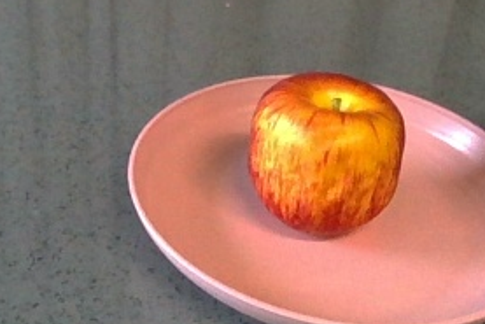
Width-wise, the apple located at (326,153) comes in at 0.065 m.
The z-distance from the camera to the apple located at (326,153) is 0.292 m.
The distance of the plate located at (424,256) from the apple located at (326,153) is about 0.075 m.
